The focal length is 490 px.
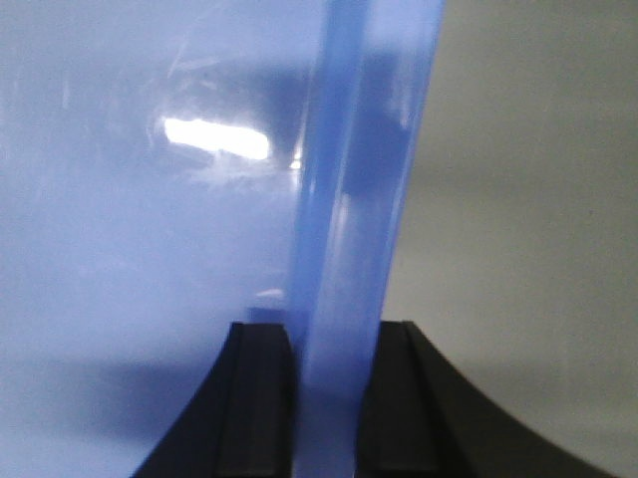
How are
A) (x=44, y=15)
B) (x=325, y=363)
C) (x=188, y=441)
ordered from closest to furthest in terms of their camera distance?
(x=188, y=441) < (x=325, y=363) < (x=44, y=15)

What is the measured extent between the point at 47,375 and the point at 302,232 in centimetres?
8.3

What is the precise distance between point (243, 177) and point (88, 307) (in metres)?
0.056

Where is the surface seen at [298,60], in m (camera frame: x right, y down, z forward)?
(-0.005, -0.042, 0.127)

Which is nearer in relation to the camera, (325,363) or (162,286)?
(325,363)

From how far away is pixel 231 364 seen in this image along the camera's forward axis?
91 mm

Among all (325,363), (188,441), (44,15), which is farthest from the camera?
(44,15)

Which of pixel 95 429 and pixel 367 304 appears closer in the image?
pixel 367 304

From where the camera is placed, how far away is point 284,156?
0.131 meters

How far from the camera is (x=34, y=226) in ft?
0.439

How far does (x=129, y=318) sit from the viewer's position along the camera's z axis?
0.137 metres

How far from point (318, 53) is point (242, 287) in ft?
0.216

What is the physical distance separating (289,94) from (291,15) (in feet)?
0.065

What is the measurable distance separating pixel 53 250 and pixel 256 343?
71 millimetres

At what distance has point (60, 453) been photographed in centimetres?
14.3

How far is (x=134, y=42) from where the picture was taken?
0.128 meters

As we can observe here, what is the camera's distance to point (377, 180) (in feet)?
0.317

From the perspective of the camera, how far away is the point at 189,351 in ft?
0.455

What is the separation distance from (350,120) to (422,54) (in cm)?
2.1

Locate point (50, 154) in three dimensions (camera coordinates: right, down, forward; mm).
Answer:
(-70, -18, 131)

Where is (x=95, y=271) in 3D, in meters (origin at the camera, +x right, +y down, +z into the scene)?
(-0.061, 0.013, 0.136)

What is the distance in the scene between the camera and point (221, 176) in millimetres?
132
